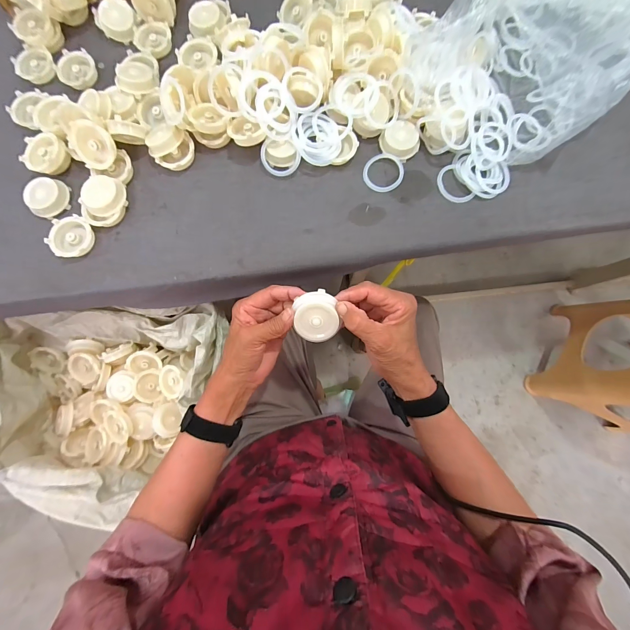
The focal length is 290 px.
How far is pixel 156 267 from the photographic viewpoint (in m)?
0.410

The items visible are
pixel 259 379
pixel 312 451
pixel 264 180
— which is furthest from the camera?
pixel 264 180

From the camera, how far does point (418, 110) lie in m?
0.408

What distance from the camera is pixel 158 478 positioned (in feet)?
1.045

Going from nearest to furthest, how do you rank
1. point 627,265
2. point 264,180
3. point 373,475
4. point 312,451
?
1. point 373,475
2. point 312,451
3. point 264,180
4. point 627,265

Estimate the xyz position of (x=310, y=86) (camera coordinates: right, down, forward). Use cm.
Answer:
(-0.6, -32.4, 41.4)

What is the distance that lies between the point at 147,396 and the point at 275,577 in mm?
438

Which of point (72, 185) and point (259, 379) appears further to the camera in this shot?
point (72, 185)

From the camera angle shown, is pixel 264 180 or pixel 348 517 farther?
pixel 264 180

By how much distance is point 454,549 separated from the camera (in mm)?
242

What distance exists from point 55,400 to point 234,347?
51.5 cm

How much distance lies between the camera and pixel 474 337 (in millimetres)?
1104

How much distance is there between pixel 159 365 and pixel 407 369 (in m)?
0.460

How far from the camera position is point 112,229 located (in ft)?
1.374

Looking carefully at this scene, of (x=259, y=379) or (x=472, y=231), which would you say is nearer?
(x=259, y=379)

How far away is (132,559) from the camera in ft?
0.935

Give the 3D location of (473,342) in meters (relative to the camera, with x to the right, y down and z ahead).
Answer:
(0.600, 0.106, 1.103)

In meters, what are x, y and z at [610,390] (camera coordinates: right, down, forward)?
(0.851, 0.218, 0.840)

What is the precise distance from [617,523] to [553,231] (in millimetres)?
1284

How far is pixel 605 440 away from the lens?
104.6 cm

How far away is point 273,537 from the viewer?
0.228 m

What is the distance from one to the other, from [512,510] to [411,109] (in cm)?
51.5

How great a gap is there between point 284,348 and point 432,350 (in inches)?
10.92
